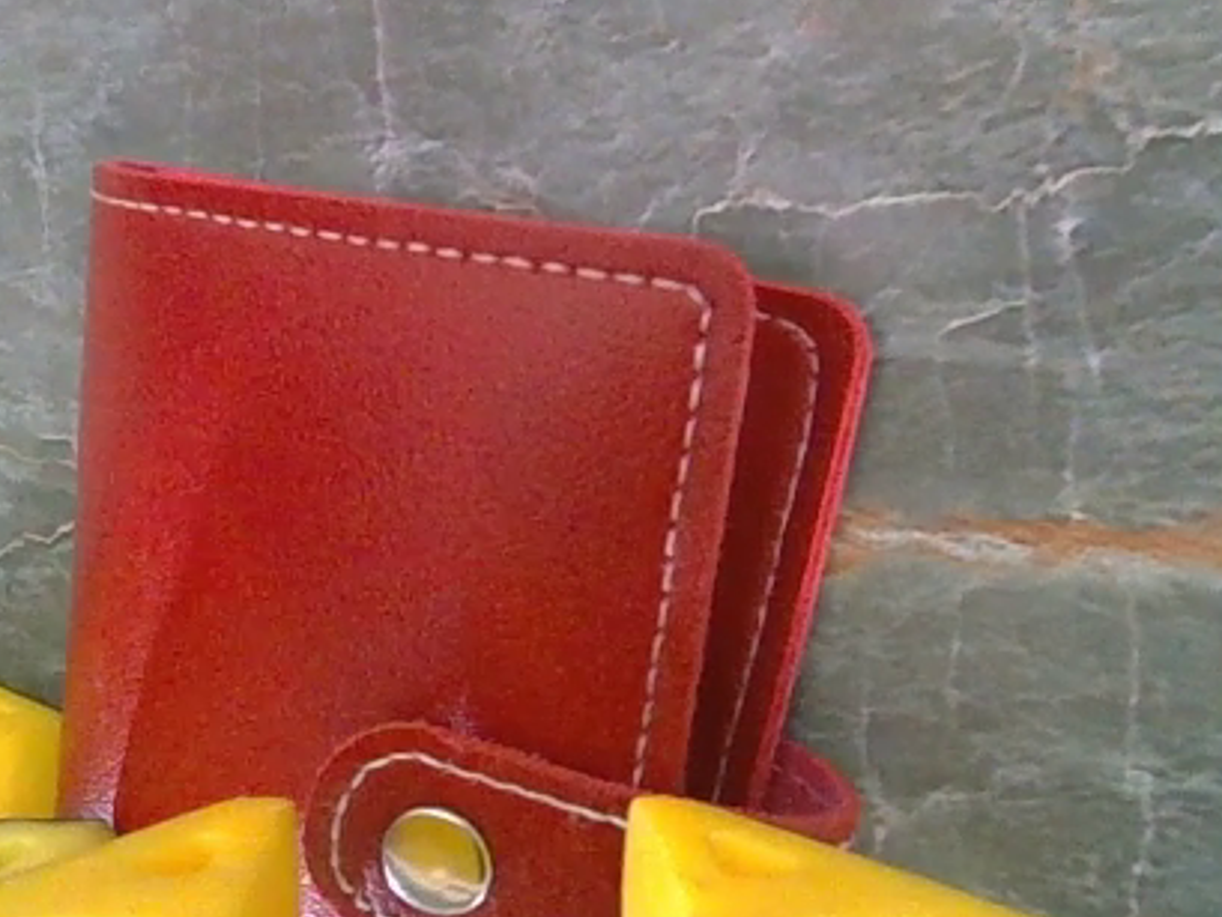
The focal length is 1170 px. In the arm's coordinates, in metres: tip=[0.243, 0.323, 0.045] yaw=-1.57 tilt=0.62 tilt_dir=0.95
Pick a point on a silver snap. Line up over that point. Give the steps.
Silver snap: pixel (437, 864)
Going straight down, the gripper lands at: (491, 831)
Gap right in the image ~ -0.005 m
Gap up in the image ~ -0.004 m
Image right, in the arm's axes = (cos(yaw), sin(yaw)) = (cos(-1.57), sin(-1.57)) = (0.001, -1.000)
Image up, in the arm's axes = (-sin(yaw), cos(yaw)) = (1.000, 0.001)
Move = gap right * image right + gap up * image up = -0.005 * (0.001, -1.000) + (-0.004) * (1.000, 0.001) = (-0.004, 0.005) m
Goal = tip + move = (0.243, 0.323) + (-0.004, 0.005) = (0.239, 0.328) m
Distance to move = sqrt((-0.004)**2 + 0.005**2) = 0.006 m
Lined up before the move (within 0.02 m)? 0.006 < 0.02, so yes
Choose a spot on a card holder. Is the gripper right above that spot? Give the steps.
Card holder: pixel (458, 497)
Going straight down, the gripper lands at: (491, 831)
Gap right in the image ~ -0.005 m
Gap up in the image ~ 0.027 m
Image right, in the arm's axes = (cos(yaw), sin(yaw)) = (cos(-1.57), sin(-1.57)) = (0.001, -1.000)
Image up, in the arm's axes = (-sin(yaw), cos(yaw)) = (1.000, 0.001)
Move = gap right * image right + gap up * image up = -0.005 * (0.001, -1.000) + 0.027 * (1.000, 0.001) = (0.027, 0.005) m
Goal = tip + move = (0.243, 0.323) + (0.027, 0.005) = (0.270, 0.328) m
Distance to move = sqrt(0.027**2 + 0.005**2) = 0.027 m
Lined up (within 0.02 m)? 0.027 >= 0.02, so no
